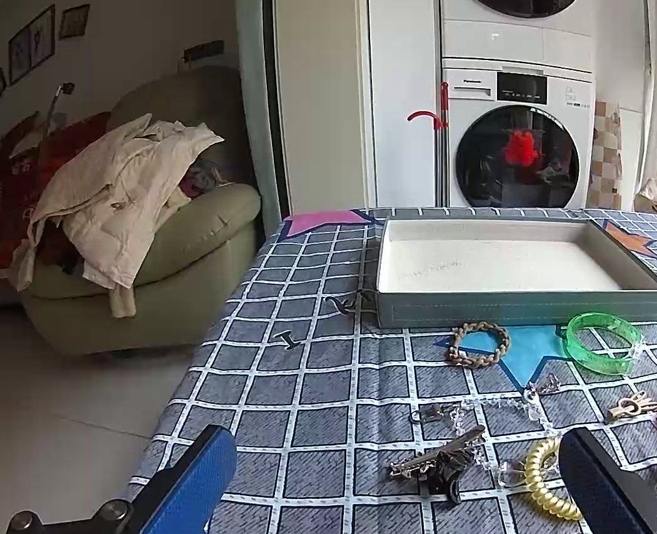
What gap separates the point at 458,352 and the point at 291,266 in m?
0.262

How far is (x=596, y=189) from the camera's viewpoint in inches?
51.81

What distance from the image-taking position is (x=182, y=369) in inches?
47.91

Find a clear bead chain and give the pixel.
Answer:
(486,406)

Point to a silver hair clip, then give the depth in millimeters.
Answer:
(437, 461), 192 millimeters

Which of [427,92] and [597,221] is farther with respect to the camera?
[427,92]

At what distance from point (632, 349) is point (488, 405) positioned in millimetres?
138

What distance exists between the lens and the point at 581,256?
1.389 feet

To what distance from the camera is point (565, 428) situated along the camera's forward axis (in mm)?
201

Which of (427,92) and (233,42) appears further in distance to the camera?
(233,42)

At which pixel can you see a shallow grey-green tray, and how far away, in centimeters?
(517, 307), 30.2 centimeters

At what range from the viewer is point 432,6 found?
1171 millimetres

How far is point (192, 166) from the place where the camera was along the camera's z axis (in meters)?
1.227

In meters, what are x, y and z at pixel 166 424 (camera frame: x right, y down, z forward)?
(-0.128, 0.113, 0.258)

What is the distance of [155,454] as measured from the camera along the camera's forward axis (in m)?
0.232

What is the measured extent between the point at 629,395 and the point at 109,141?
1.395m

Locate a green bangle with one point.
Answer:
(602, 342)

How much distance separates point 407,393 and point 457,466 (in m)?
0.075

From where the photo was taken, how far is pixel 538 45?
3.649 ft

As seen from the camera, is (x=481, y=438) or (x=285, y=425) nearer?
(x=481, y=438)

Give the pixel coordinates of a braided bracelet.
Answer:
[477, 345]

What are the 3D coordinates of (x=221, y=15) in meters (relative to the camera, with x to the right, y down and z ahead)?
(-0.653, -1.404, 1.772)
